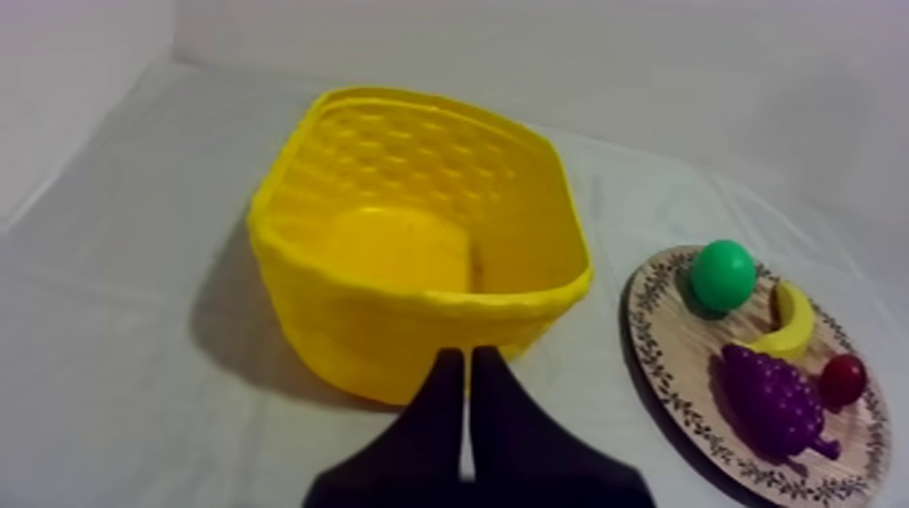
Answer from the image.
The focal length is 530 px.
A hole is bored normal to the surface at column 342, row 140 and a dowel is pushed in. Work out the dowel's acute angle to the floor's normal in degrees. 81
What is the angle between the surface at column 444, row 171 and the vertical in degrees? 9
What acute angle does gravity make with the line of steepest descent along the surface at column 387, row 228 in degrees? 88
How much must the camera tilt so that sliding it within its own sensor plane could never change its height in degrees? 51
